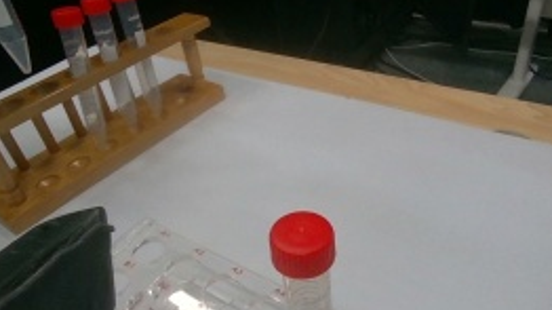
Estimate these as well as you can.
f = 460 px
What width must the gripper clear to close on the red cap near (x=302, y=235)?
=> 0.8 inches
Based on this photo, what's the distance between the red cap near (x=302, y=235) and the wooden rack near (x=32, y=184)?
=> 12.5 inches
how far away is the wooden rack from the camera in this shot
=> 14.8 inches
